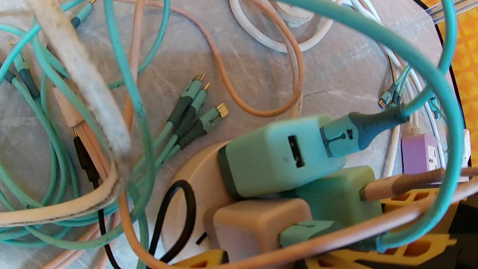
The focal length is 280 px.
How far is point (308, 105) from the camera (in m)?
0.219
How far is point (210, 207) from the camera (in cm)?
12.2
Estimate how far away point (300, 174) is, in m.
0.101
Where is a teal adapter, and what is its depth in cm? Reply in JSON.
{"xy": [286, 154], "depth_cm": 10.1}
